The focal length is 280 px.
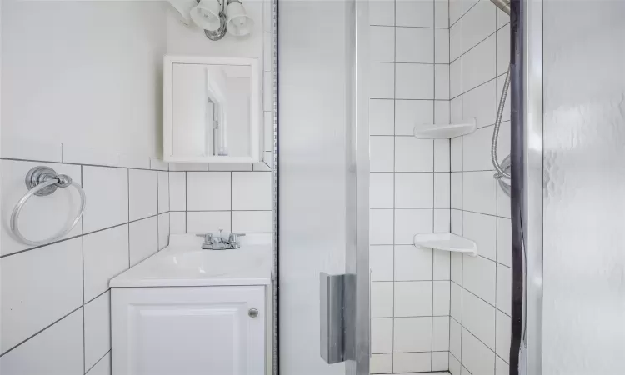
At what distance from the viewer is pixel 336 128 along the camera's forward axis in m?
0.35

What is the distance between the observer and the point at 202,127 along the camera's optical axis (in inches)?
50.8

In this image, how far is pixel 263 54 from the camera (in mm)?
1434

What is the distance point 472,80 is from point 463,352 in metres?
1.25

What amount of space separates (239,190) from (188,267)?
1.42 feet

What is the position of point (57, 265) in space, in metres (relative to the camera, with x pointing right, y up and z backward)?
(-0.63, -0.19, -0.69)

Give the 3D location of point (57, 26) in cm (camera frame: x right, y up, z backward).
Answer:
(-65, 41, -71)

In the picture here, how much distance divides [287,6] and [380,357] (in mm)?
1578

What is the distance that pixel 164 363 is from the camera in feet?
2.92

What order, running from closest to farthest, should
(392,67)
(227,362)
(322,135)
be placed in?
1. (322,135)
2. (227,362)
3. (392,67)

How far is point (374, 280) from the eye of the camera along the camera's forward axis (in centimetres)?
145

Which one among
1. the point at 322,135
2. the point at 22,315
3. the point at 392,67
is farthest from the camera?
the point at 392,67

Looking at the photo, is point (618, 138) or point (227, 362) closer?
point (618, 138)

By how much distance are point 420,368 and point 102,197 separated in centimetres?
162

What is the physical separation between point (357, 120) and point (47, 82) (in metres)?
0.80

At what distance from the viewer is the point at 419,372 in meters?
1.43

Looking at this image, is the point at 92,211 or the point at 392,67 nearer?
the point at 92,211

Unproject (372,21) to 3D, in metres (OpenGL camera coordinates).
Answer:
(0.31, 0.86, -1.44)

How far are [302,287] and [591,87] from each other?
45 centimetres

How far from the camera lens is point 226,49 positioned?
4.61 ft

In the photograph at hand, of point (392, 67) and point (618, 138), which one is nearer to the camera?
point (618, 138)

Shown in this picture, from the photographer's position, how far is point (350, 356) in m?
0.31

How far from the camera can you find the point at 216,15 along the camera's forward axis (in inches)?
51.0
